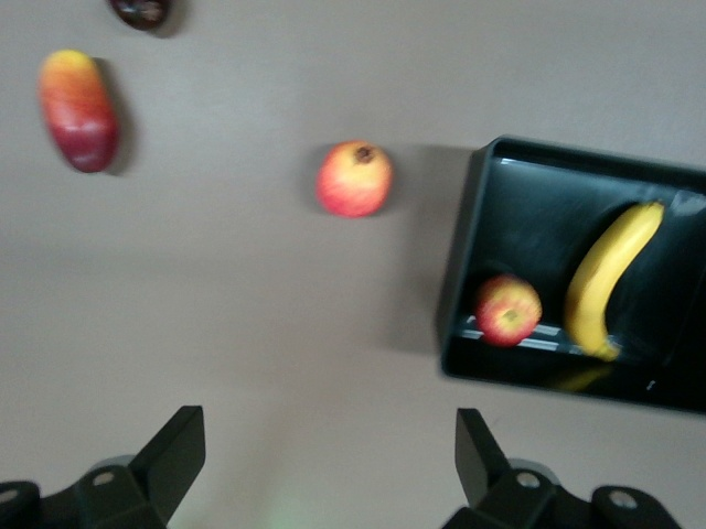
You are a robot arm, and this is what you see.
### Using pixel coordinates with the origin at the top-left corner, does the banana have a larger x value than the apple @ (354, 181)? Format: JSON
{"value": "yes"}

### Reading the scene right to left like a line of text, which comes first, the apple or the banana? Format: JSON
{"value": "the banana"}

